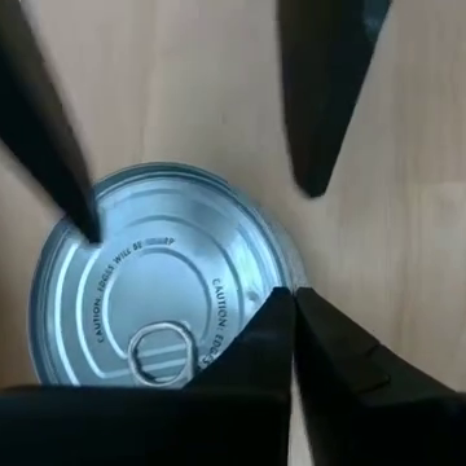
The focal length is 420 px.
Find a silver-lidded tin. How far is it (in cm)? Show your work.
Pixel: (143, 295)
Opposite edges: (37, 371), (245, 197)
Span in the image = sqrt((245 - 37)^2 + (371 - 197)^2) = 271 px
Actual span: about 8.4 cm
Depth = focal length * actual span / span in the image = 420 * 8.4 / 271 = 13.0 cm
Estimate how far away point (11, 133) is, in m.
0.07
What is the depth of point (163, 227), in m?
0.12
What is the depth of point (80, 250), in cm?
12.9
